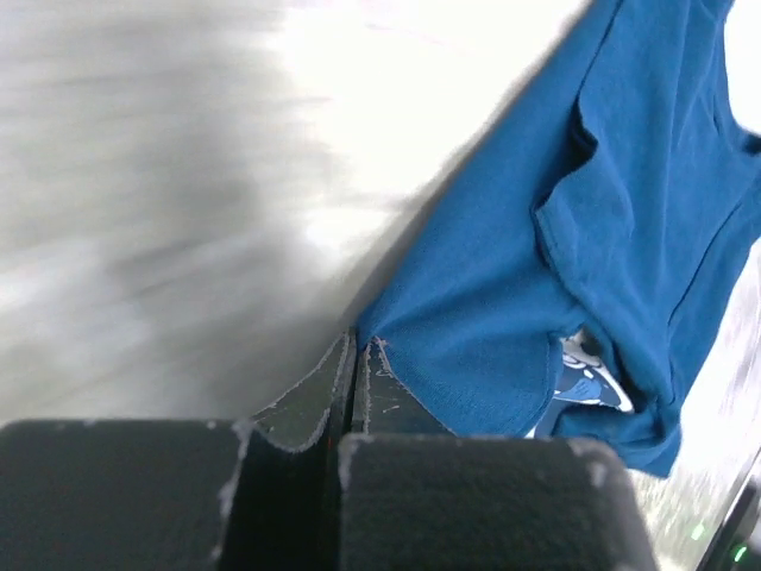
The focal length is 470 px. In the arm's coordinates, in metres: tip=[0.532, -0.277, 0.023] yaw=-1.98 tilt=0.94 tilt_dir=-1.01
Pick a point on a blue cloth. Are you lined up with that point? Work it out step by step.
Blue cloth: at (603, 211)
Where the gripper would land if it went straight down: (358, 343)
Gap right in the image ≈ 0.127 m
Gap up in the image ≈ 0.044 m
Image right, in the arm's axes = (cos(yaw), sin(yaw)) = (cos(-1.98), sin(-1.98)) = (-0.398, -0.917)
Image up, in the arm's axes = (-sin(yaw), cos(yaw)) = (0.917, -0.398)
Move = gap right × image right + gap up × image up = 0.127 × (-0.398, -0.917) + 0.044 × (0.917, -0.398) = (-0.010, -0.134) m
Target = tip + move = (0.532, -0.277) + (-0.010, -0.134) = (0.522, -0.411) m
Length of the move = √((-0.010)² + (-0.134)²) = 0.134 m
Lined up (within 0.02 m)? 0.134 ≥ 0.02, so no
